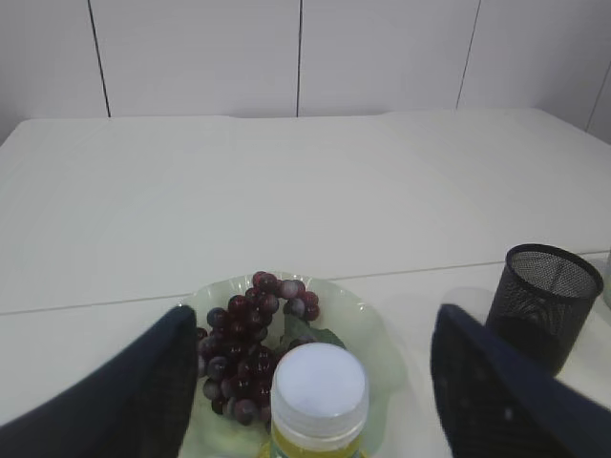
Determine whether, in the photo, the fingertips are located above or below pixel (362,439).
above
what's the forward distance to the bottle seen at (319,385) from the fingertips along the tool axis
4.8 cm
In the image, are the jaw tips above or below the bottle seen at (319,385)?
above
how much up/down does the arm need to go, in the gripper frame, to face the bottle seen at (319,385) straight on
5.7 cm down
